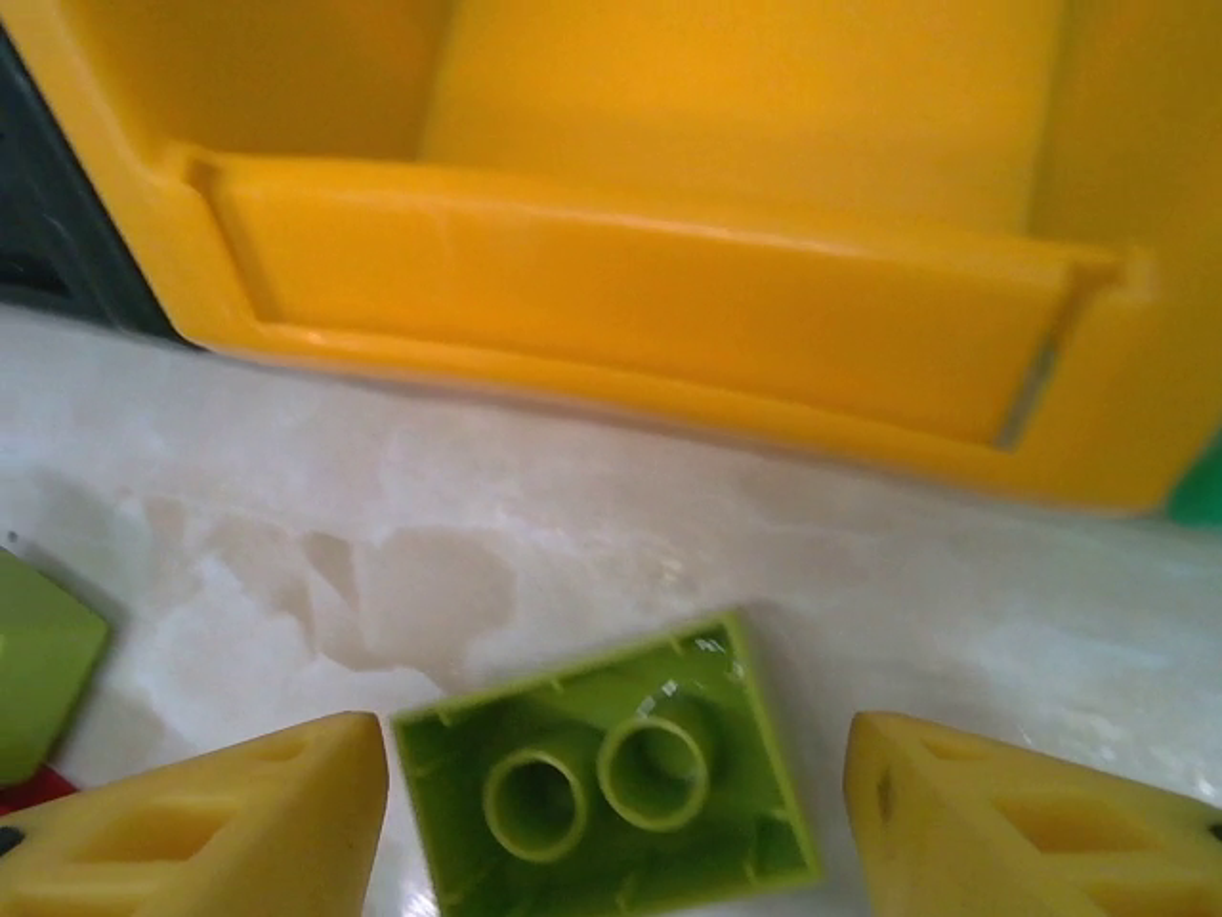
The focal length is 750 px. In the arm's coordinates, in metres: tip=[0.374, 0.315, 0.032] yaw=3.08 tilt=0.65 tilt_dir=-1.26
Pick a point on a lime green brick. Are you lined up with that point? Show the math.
Lime green brick: pixel (613, 784)
Where the gripper would land if lowered straight down: (617, 749)
Gap right in the picture ≈ -0.001 m
Gap up in the picture ≈ -0.004 m
Picture right, in the arm's axes = (cos(yaw), sin(yaw)) = (cos(3.08), sin(3.08)) = (-0.998, 0.062)
Picture up, in the arm's axes = (-sin(yaw), cos(yaw)) = (-0.062, -0.998)
Move = gap right × picture right + gap up × picture up = -0.001 × (-0.998, 0.062) + (-0.004) × (-0.062, -0.998) = (0.001, 0.004) m
New position = tip + move = (0.374, 0.315) + (0.001, 0.004) = (0.375, 0.319) m
Distance to move = √(0.001² + 0.004²) = 0.004 m
Lined up (within 0.02 m)? 0.004 < 0.02, so yes
